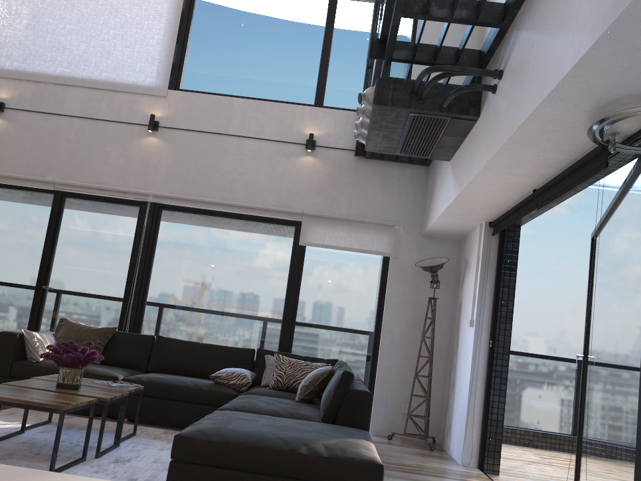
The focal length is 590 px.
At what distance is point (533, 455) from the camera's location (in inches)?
241

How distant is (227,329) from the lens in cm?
607

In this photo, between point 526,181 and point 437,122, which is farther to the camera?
point 437,122

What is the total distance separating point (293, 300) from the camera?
19.9ft

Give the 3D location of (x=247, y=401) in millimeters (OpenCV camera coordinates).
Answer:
(-501, 1106, 4011)

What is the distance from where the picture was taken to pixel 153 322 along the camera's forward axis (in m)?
6.09

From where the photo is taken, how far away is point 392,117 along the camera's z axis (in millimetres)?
4174

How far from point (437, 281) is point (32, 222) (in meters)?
4.29

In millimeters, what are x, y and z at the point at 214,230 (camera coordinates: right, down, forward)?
(-1127, -101, 6238)

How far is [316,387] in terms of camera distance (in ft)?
14.8

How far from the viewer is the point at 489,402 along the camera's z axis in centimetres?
486

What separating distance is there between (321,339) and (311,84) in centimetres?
276

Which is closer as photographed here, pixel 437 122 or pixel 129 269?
pixel 437 122

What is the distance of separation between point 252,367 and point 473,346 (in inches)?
78.9

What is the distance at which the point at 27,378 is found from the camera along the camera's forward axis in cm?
473

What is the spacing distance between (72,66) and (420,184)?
400cm

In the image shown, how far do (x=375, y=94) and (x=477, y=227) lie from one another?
192 centimetres

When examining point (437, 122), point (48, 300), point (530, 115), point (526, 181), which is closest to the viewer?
point (530, 115)

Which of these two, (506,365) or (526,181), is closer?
(526,181)

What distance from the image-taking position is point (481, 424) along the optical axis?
484cm

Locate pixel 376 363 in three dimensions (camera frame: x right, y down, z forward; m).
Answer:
(0.57, 1.25, 5.95)

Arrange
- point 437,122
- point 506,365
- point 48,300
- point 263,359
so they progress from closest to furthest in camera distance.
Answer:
point 437,122 → point 506,365 → point 263,359 → point 48,300

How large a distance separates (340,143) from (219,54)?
1697mm
